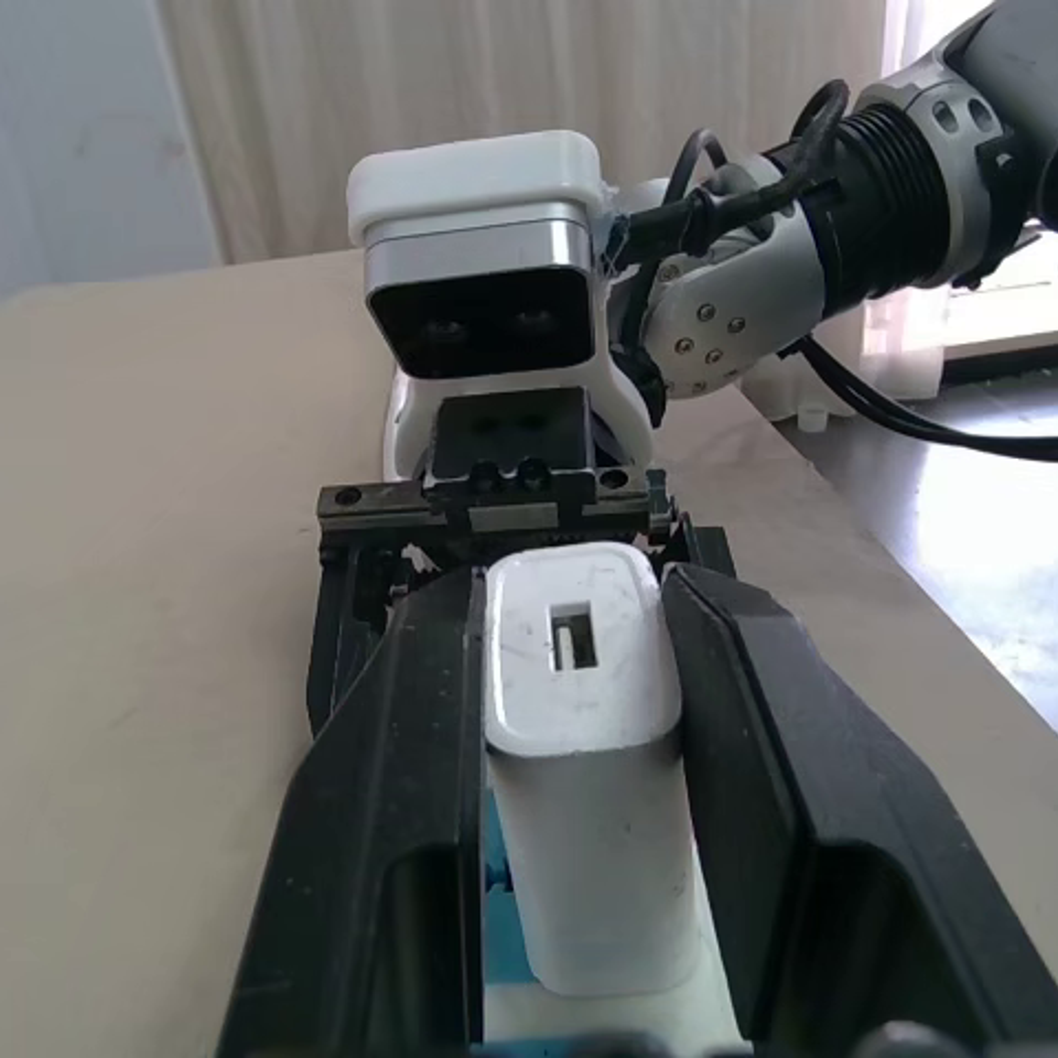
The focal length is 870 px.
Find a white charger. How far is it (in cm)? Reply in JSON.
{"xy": [583, 730], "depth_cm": 8.7}
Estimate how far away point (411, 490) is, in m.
0.191
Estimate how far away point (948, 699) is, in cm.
19.6
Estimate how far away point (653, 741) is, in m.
0.086
